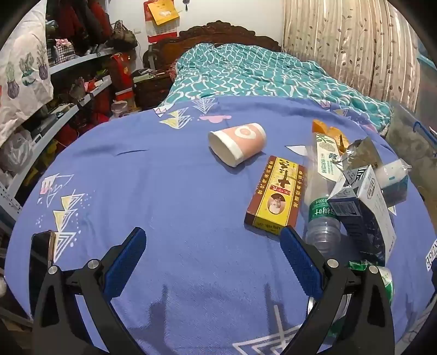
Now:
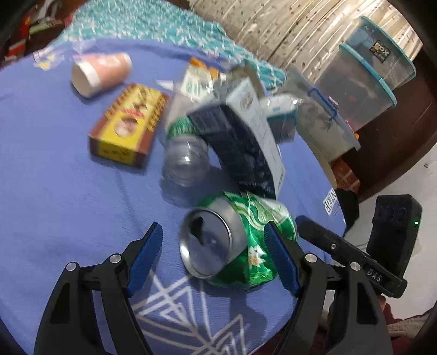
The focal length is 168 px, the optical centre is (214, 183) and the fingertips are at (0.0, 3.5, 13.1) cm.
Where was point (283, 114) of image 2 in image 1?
[397, 182]
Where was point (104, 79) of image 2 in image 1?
[245, 151]
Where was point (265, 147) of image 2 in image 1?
[382, 224]
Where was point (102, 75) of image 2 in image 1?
[243, 148]
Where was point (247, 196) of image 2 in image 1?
[365, 264]
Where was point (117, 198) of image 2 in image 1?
[267, 261]
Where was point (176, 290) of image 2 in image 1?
[290, 333]
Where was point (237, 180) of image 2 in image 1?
[359, 250]
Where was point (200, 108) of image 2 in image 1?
[337, 197]
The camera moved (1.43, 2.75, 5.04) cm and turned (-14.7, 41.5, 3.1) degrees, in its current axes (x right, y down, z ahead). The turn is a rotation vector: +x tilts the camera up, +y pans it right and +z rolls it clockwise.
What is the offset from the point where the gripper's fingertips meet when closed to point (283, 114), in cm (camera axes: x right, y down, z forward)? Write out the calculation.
In image 1: (397, 182)
Lens distortion: too large to triangulate
Depth ≈ 17.7 cm
Right of the camera ≈ 8.3 cm
Down from the camera ≈ -8.2 cm
Offset = (right, down, depth) - fingertips = (8.3, -8.2, 17.7) - (0.0, 3.5, 13.1) = (8.3, -11.7, 4.6) cm
Between the fingers? no
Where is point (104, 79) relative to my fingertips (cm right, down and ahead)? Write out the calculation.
In image 1: (245, 151)
Lens distortion: too large to triangulate
Depth ≈ 14.9 cm
Right of the camera ≈ -14.1 cm
Down from the camera ≈ -13.3 cm
Offset = (right, down, depth) - fingertips = (-14.1, -13.3, 14.9) - (0.0, 3.5, 13.1) = (-14.1, -16.8, 1.8) cm
Between the fingers? no
